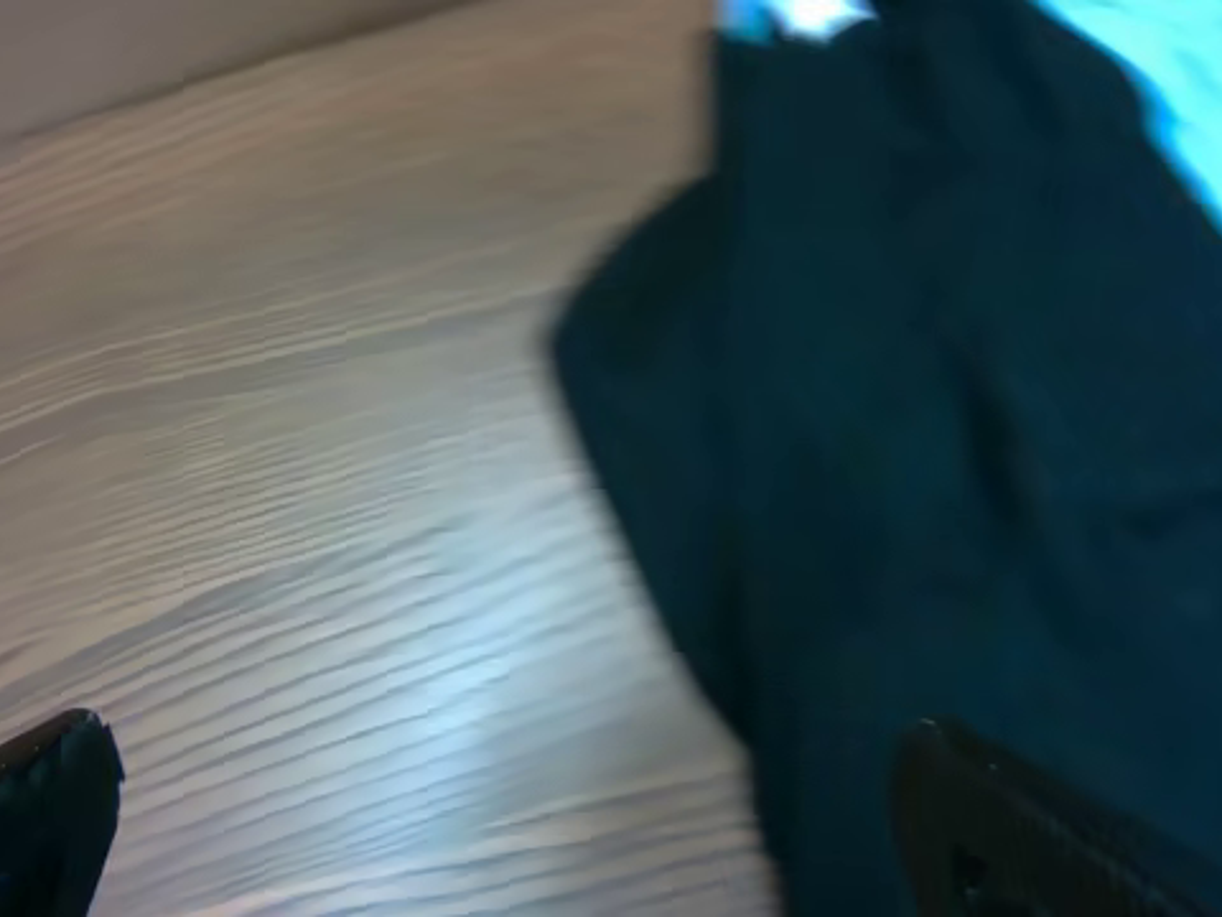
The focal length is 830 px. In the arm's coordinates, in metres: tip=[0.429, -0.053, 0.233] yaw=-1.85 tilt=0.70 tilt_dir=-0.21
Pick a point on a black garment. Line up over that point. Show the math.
Black garment: pixel (943, 380)
Where the gripper would land: (539, 704)
Gap right in the image: about 0.162 m
Gap up in the image: about 0.124 m
Image right, in the arm's axes = (cos(yaw), sin(yaw)) = (cos(-1.85), sin(-1.85)) = (-0.276, -0.961)
Image up, in the arm's axes = (-sin(yaw), cos(yaw)) = (0.961, -0.276)
Move = gap right * image right + gap up * image up = 0.162 * (-0.276, -0.961) + 0.124 * (0.961, -0.276) = (0.074, -0.190) m
Target = tip + move = (0.429, -0.053) + (0.074, -0.190) = (0.503, -0.243) m
Length of the move = sqrt(0.074^2 + (-0.190)^2) = 0.204 m
Lined up before the move (within 0.02 m)? 0.204 >= 0.02, so no
